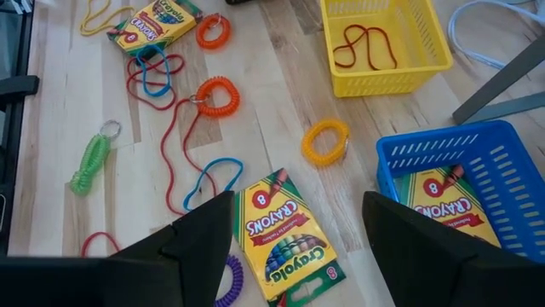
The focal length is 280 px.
I need to know if pixel (275, 232) is closer than 20 centimetres to the camera. Return a boolean.
False
Need to know the nearer one: the crayon box at (285, 234) or pixel (225, 246). Tell me briefly.
Should be pixel (225, 246).
which one is more distant pixel (68, 124) or pixel (295, 182)
Answer in a sentence.
Pixel (68, 124) is further away.
